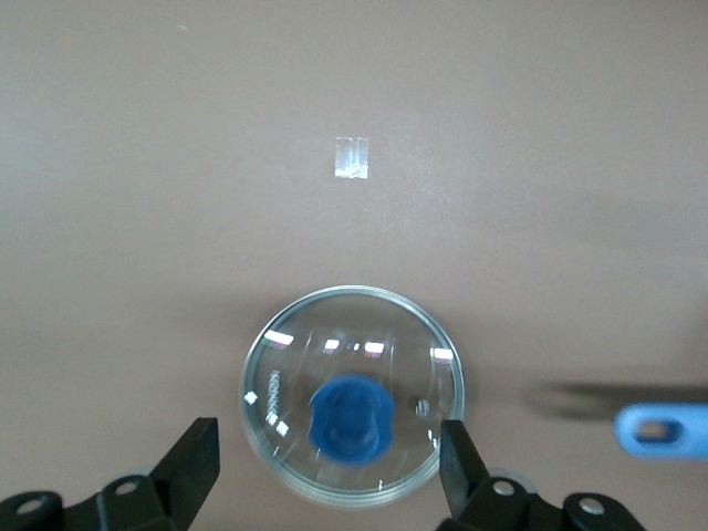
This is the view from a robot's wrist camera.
- Checking: how far is the surface at 83,485 from the surface at 376,312 (metres)? Digits only.
= 0.271
- I want to know how far the surface at 83,485 is from the camera. [metres] Digits only.
= 0.338
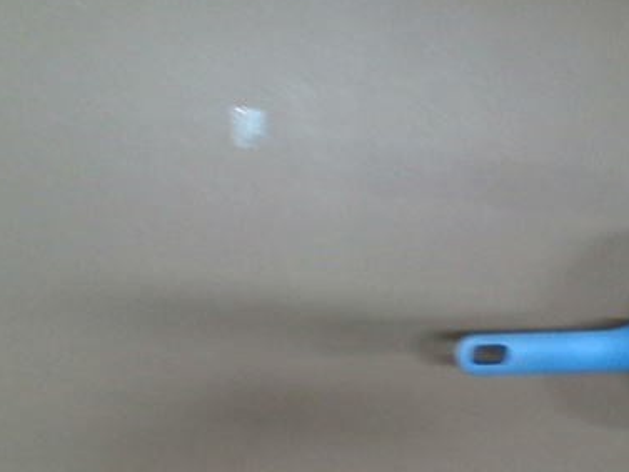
- Checking: how far is the surface at 467,236 from the surface at 377,199 (metres)? Digits only.
= 0.082
- I want to know how far the surface at 457,212 is from the camera. [metres] Digits only.
= 0.535
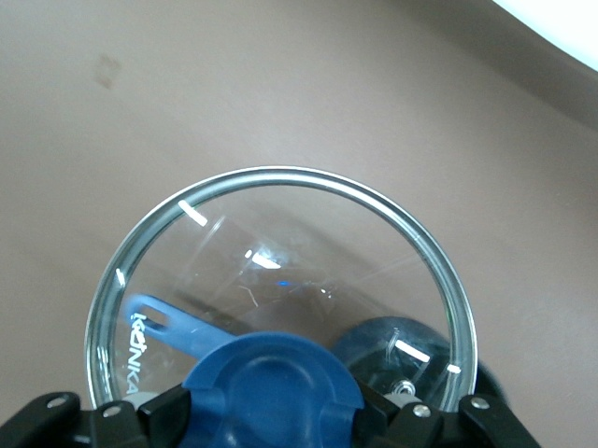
- Checking: how far is the surface at 541,155 from the surface at 327,105 (metres)? Digits only.
= 0.226
- I want to know how far the surface at 491,191 is from the camera. [metres] Digits only.
= 0.372
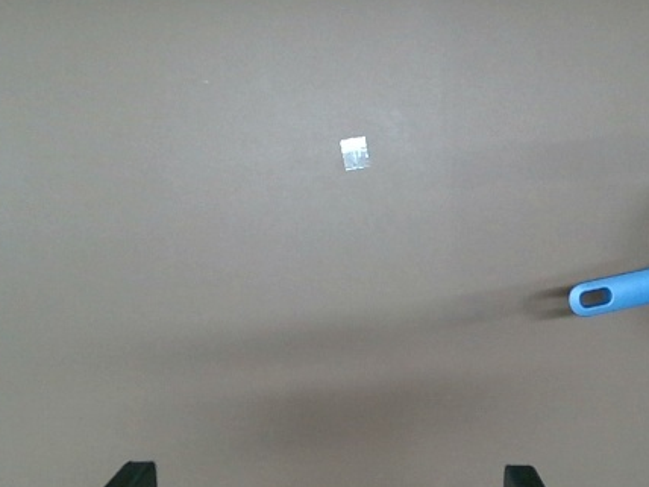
- Checking: how far is the surface at 514,452 from the surface at 35,226 (metres)? Digits only.
= 0.531
- I want to know how far the surface at 35,226 is from the camera. [metres] Digits only.
= 0.598
